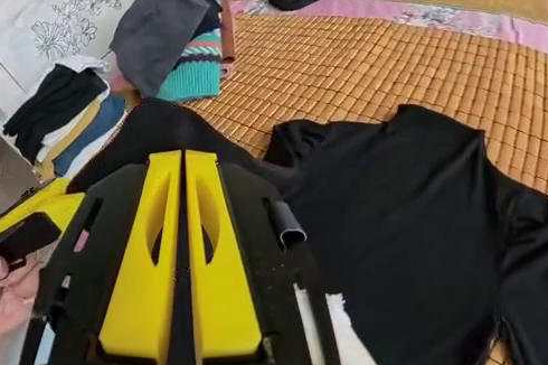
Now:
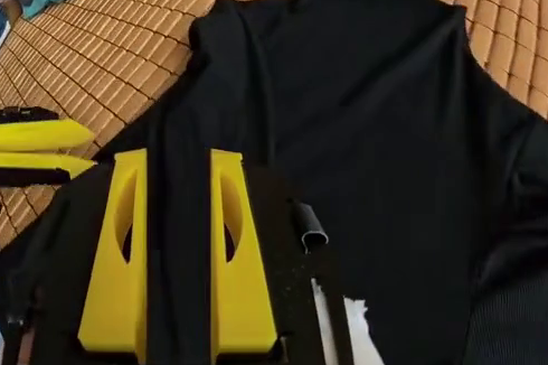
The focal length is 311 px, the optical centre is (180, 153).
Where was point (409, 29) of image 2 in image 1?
[452, 145]
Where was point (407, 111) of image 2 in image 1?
[453, 193]
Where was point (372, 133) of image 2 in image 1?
[436, 206]
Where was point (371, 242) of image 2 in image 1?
[442, 262]
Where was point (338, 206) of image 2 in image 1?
[422, 245]
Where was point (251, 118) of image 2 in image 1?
[367, 199]
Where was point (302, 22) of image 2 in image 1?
[390, 142]
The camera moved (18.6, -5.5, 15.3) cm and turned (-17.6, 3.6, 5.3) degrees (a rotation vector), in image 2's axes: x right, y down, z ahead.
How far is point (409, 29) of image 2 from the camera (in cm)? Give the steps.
Match in image 1: (452, 145)
Lens distortion: too large to triangulate
Depth ≈ 22.3 cm
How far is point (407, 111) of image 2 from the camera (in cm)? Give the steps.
Match in image 1: (453, 193)
Lens distortion: too large to triangulate
Depth ≈ 20.8 cm
